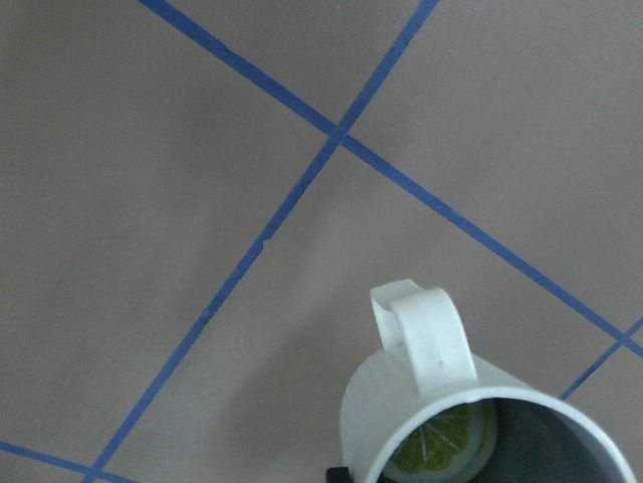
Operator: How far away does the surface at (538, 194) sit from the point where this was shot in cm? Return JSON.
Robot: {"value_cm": 40.3}
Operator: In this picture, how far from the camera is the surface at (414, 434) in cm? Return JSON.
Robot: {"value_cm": 20.0}
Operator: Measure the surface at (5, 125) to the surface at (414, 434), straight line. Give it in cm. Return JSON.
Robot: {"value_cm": 31.2}
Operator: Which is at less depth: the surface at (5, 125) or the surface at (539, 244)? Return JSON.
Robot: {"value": "surface at (5, 125)"}
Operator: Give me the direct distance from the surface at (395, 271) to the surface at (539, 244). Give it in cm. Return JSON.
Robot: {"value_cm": 13.6}
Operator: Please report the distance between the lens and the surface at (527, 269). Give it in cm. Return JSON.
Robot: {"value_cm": 43.6}
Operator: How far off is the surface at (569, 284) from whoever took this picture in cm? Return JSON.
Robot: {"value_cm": 45.3}
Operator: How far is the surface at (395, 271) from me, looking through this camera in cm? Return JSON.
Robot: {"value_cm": 41.0}
